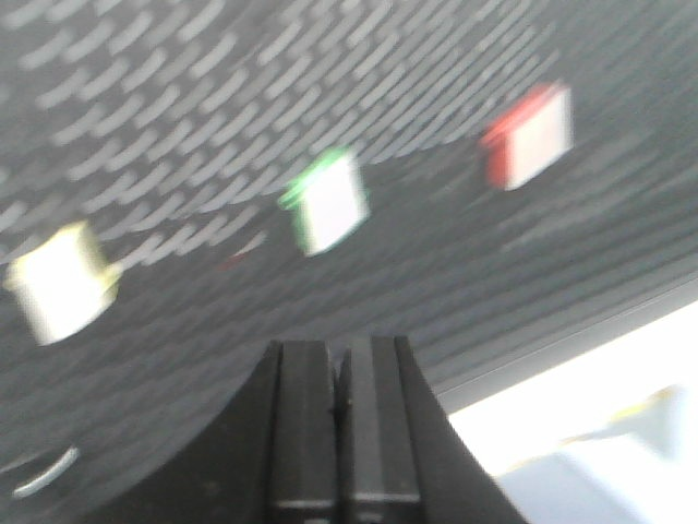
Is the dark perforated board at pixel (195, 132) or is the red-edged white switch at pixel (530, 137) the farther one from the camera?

The red-edged white switch is deeper.

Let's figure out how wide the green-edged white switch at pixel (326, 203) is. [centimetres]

Around 4.7 centimetres, I'd say.

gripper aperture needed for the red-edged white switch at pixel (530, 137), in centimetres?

Probably around 6.8 centimetres.

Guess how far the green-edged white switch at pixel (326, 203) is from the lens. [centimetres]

It's about 28.3 centimetres away.

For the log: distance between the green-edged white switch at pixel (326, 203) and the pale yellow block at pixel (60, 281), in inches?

approx 5.1 inches

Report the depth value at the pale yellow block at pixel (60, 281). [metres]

It's roughly 0.240 metres from the lens.

